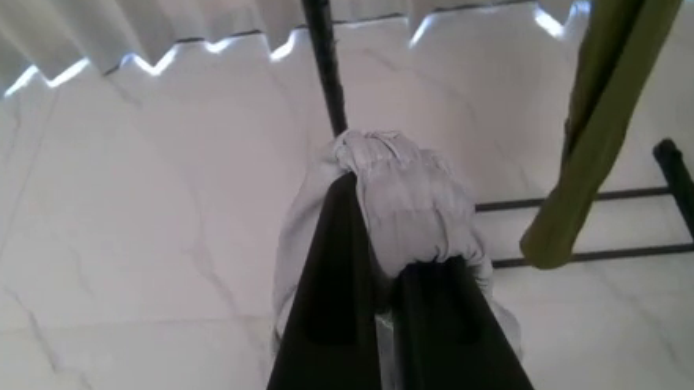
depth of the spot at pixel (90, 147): 4.6 ft.
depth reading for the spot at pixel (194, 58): 5.1 ft.
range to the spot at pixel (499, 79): 4.6 ft.
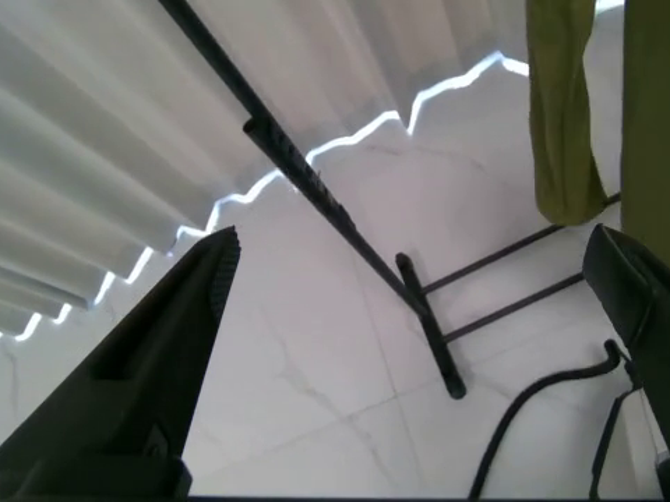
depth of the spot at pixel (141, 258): 5.5 ft.
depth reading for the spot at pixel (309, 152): 5.1 ft.
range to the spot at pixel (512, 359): 3.3 ft.
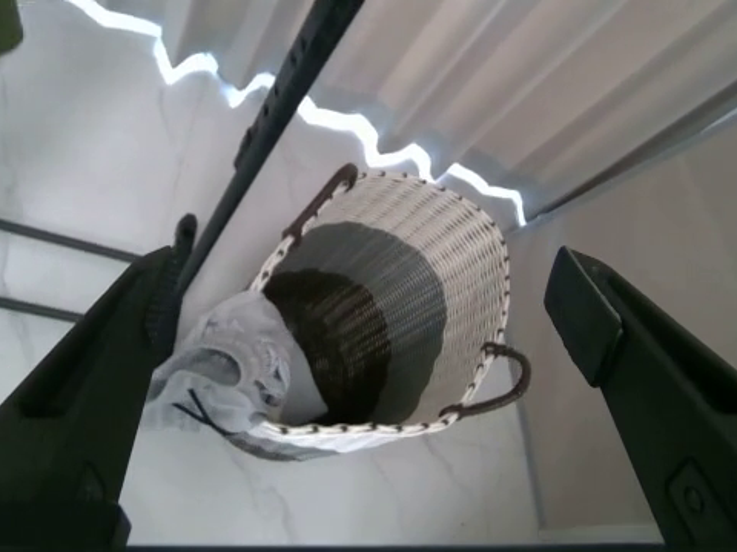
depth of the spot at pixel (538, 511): 3.9 ft.
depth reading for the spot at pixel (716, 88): 4.2 ft.
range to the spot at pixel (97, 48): 3.6 ft.
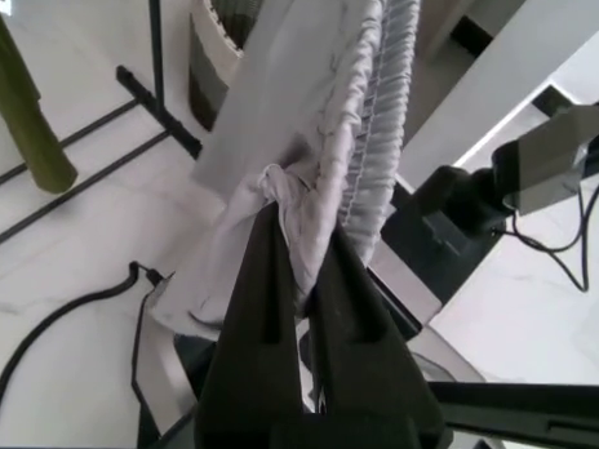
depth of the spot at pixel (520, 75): 2.8 ft.
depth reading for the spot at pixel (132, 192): 3.6 ft.
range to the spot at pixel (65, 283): 3.2 ft.
